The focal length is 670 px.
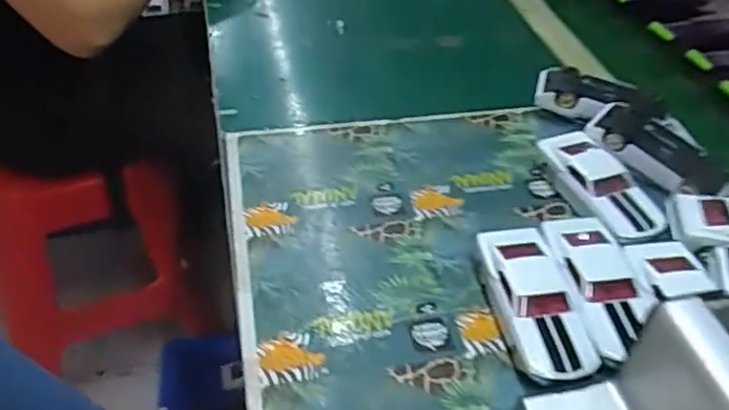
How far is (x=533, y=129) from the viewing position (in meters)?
0.671

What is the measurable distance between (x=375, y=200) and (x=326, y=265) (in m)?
0.088

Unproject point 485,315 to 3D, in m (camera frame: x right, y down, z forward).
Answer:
(0.090, 0.082, 0.495)

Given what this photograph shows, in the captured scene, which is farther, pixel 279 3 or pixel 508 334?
pixel 279 3

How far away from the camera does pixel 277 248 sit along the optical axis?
0.543m

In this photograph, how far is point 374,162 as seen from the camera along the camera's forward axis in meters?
0.630

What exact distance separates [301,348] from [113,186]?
0.657 metres

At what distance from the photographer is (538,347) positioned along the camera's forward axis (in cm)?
45.4

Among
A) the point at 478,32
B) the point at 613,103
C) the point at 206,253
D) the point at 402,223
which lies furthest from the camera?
the point at 206,253

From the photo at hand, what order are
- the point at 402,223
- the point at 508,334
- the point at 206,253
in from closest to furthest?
1. the point at 508,334
2. the point at 402,223
3. the point at 206,253

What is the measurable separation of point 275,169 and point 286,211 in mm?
69

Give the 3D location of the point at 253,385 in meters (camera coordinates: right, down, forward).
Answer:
(-0.074, 0.120, 0.446)

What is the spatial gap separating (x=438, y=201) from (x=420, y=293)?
10.9 cm

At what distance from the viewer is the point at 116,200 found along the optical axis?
3.381 feet

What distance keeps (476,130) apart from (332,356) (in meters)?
0.305

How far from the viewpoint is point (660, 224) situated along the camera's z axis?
54.4 cm

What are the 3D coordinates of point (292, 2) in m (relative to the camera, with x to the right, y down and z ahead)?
(-0.122, -0.343, 1.134)

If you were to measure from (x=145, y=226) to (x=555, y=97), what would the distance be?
0.688 m

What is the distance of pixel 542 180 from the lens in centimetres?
60.7

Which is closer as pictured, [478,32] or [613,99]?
[613,99]

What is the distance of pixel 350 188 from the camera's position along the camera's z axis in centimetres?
59.7

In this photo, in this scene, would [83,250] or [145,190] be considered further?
[83,250]

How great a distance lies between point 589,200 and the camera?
0.569 meters
